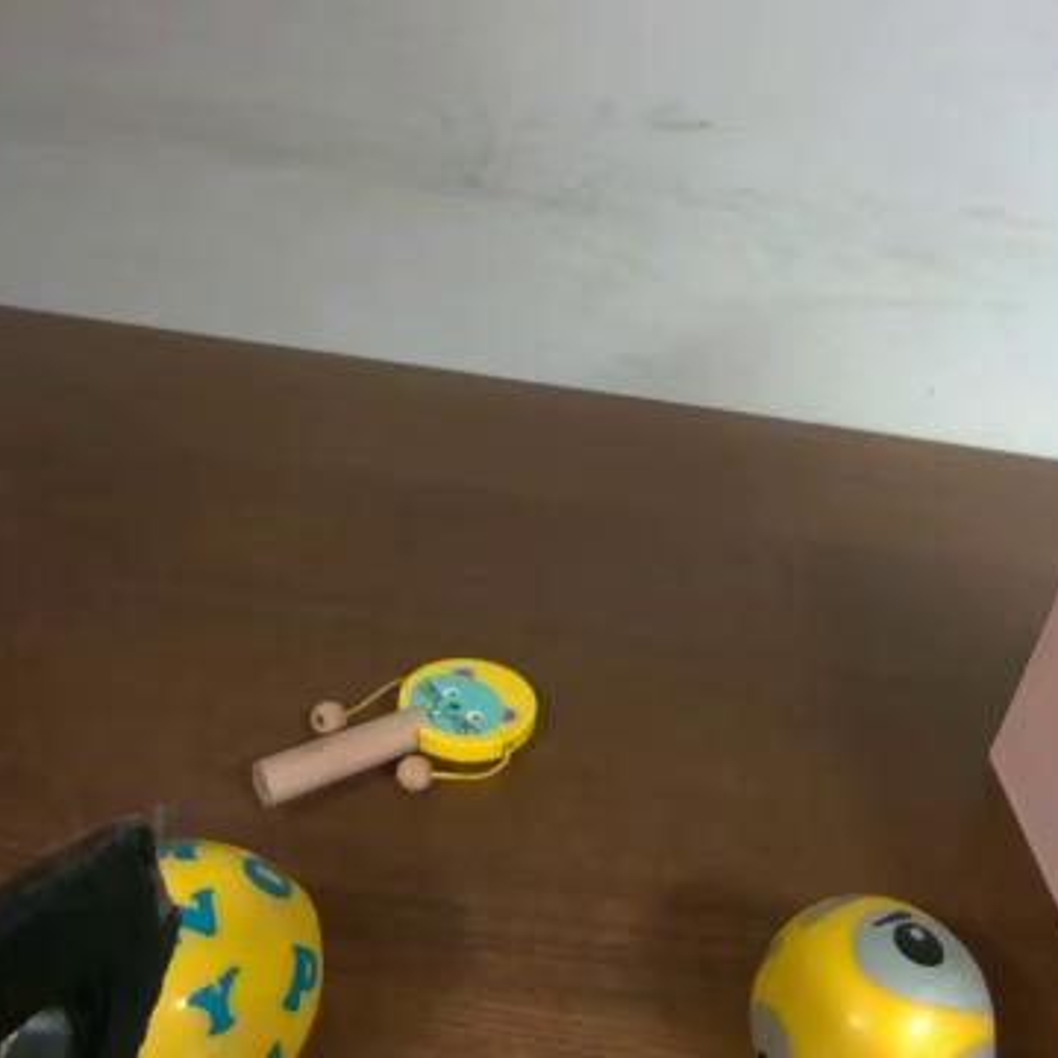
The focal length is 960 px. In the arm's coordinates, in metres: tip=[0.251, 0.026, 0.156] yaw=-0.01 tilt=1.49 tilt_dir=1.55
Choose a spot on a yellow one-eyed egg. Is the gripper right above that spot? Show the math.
Yellow one-eyed egg: pixel (868, 985)
Spot straight below the gripper: below the picture
Error right in the picture ≈ 0.069 m
Error up in the picture ≈ 0.069 m
Picture right, in the arm's axes = (cos(yaw), sin(yaw)) = (cos(-0.01), sin(-0.01)) = (1.000, -0.010)
Picture up, in the arm's axes = (-sin(yaw), cos(yaw)) = (0.010, 1.000)
Move = error right × picture right + error up × picture up = 0.069 × (1.000, -0.010) + 0.069 × (0.010, 1.000) = (0.070, 0.068) m
New position = tip + move = (0.251, 0.026) + (0.070, 0.068) = (0.321, 0.094) m
Length of the move = √(0.070² + 0.068²) = 0.098 m
Lined up (within 0.02 m)? 0.098 ≥ 0.02, so no
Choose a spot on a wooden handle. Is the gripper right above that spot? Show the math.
Wooden handle: pixel (330, 759)
Spot straight below the gripper: below the picture
Error right in the picture ≈ -0.079 m
Error up in the picture ≈ 0.162 m
Picture right, in the arm's axes = (cos(yaw), sin(yaw)) = (cos(-0.01), sin(-0.01)) = (1.000, -0.010)
Picture up, in the arm's axes = (-sin(yaw), cos(yaw)) = (0.010, 1.000)
Move = error right × picture right + error up × picture up = -0.079 × (1.000, -0.010) + 0.162 × (0.010, 1.000) = (-0.077, 0.163) m
New position = tip + move = (0.251, 0.026) + (-0.077, 0.163) = (0.174, 0.189) m
Length of the move = √((-0.077)² + 0.163²) = 0.180 m
Lined up (within 0.02 m)? 0.180 ≥ 0.02, so no
